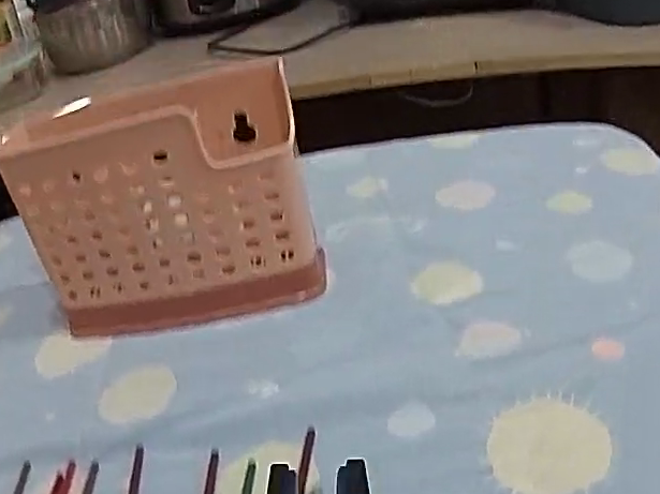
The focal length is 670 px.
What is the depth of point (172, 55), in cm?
88.7
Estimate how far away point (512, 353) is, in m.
0.356
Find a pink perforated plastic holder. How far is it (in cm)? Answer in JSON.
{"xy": [162, 204], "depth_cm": 38.5}
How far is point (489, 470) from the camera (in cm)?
30.1
